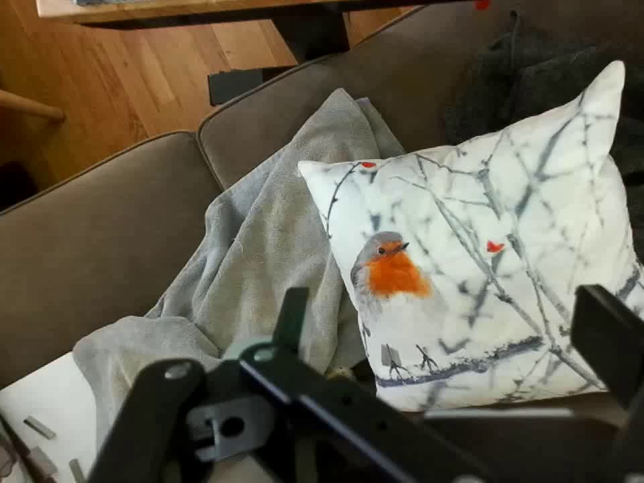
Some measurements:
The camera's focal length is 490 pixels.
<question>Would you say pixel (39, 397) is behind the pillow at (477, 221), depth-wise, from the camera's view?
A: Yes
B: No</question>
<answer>A</answer>
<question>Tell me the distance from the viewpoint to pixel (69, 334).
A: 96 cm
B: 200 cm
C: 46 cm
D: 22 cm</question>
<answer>A</answer>
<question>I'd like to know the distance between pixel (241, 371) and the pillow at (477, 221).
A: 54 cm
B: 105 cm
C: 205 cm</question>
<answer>A</answer>
